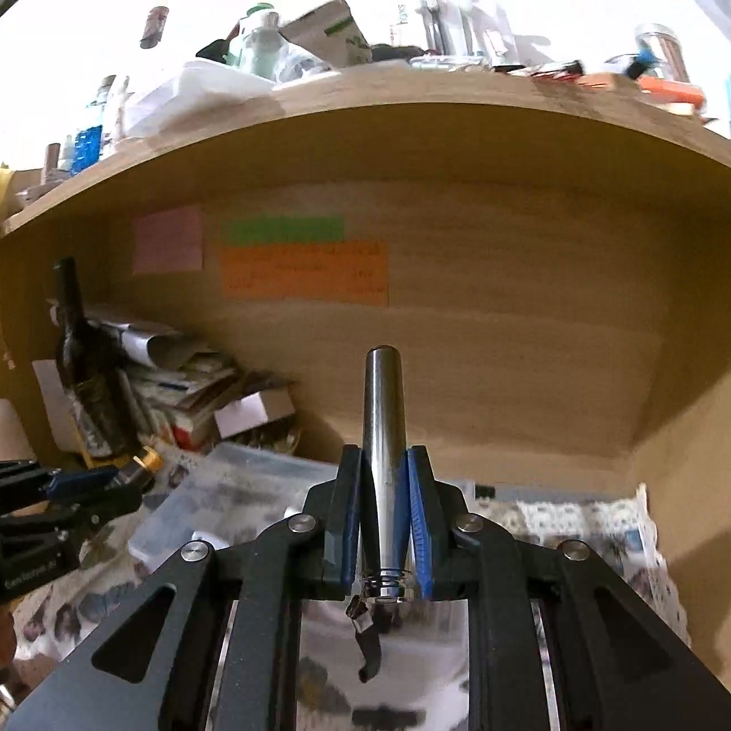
For my lab report, what is the width of the metal cylinder near <384, 506> in cm? Return JSON.
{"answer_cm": 1.3}
The dark bottle near <85, 359> or the metal cylinder near <384, 506>, which one's closer? Return JSON.
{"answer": "metal cylinder"}
